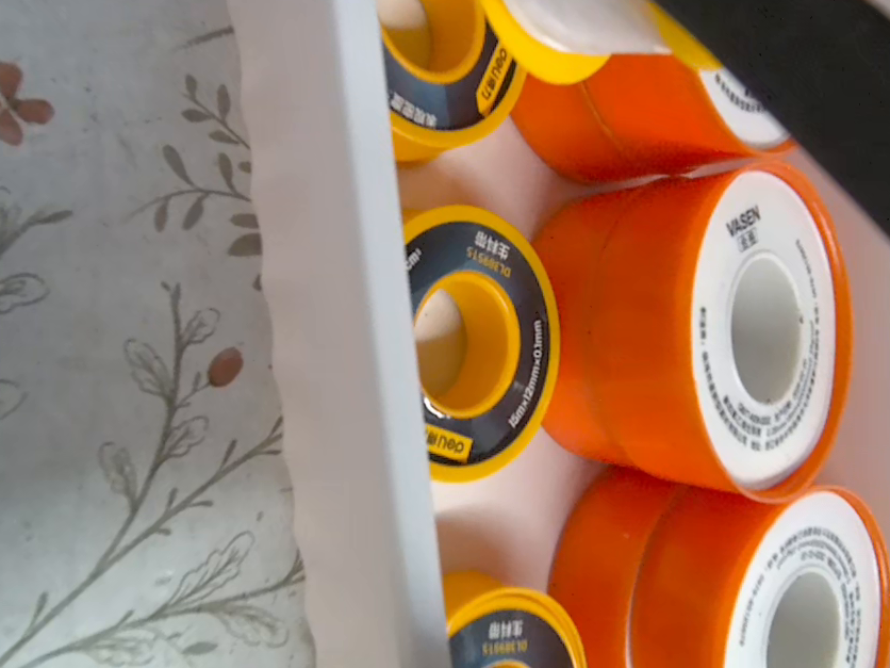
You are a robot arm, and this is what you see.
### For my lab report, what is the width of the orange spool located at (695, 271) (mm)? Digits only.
72

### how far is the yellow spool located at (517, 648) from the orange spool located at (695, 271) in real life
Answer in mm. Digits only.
82

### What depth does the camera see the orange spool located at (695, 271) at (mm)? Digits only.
143

